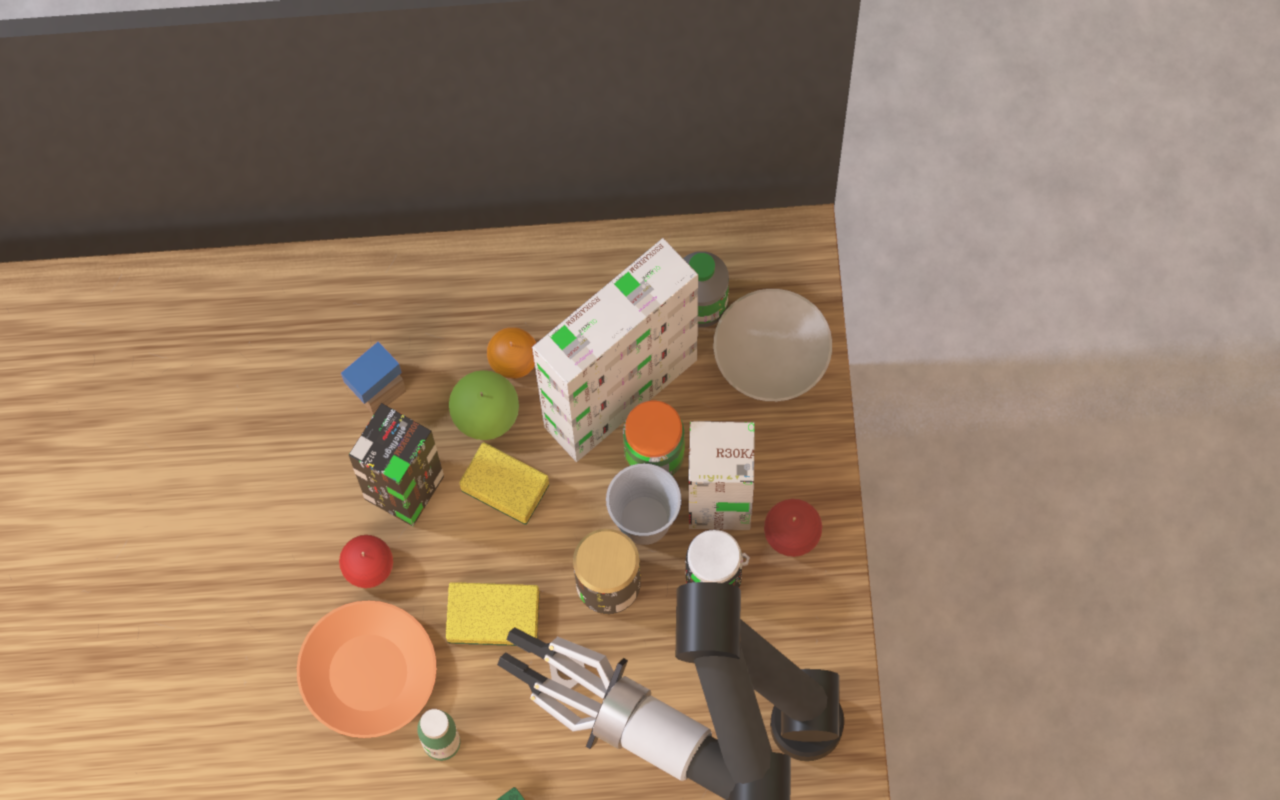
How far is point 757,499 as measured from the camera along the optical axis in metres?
3.563

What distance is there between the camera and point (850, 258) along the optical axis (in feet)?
14.823

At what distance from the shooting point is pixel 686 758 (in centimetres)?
304.8

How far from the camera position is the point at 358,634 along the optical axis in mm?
3517

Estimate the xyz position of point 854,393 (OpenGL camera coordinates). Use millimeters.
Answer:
(310, 9, -4456)

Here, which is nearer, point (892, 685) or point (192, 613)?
point (192, 613)

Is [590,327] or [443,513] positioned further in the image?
[443,513]

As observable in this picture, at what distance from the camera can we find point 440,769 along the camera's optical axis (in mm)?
3474

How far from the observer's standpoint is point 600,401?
11.307 ft

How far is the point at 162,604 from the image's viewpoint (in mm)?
3536

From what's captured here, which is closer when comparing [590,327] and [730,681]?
[730,681]

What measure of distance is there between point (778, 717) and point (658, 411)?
36.9cm

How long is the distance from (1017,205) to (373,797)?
155.6 centimetres

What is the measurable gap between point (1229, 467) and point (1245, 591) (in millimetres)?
183

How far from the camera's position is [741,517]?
3.500 metres

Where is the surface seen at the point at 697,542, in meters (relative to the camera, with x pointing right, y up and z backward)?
(0.064, -0.159, -3.438)

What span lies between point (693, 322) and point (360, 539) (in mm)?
452
